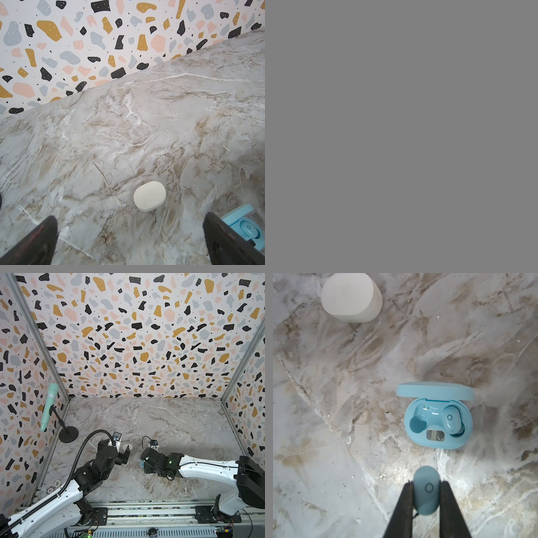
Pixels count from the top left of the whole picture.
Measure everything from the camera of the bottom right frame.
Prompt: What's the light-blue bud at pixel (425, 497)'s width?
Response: ~1.2 cm

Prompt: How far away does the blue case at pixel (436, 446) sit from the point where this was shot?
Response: ~15.1 cm

